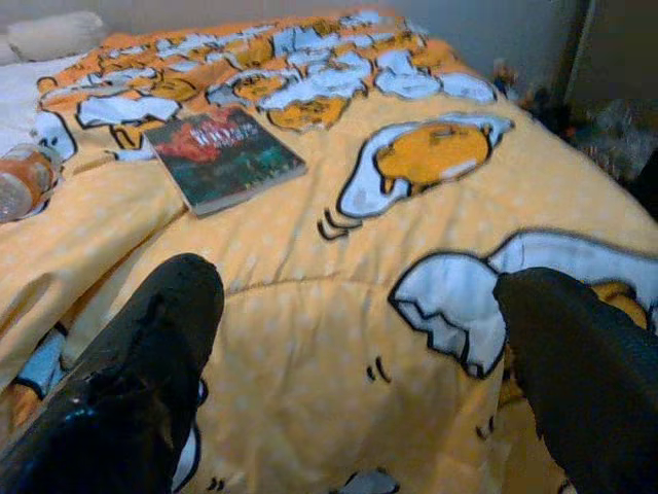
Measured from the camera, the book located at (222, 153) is 52 centimeters away.
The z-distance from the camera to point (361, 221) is 40 centimeters.
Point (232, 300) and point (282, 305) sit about 4 centimeters from each other.
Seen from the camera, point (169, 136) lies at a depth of 56 centimeters.
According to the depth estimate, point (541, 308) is 9 centimeters from the camera.
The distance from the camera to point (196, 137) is 55 centimeters.
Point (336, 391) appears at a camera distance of 37 centimeters.
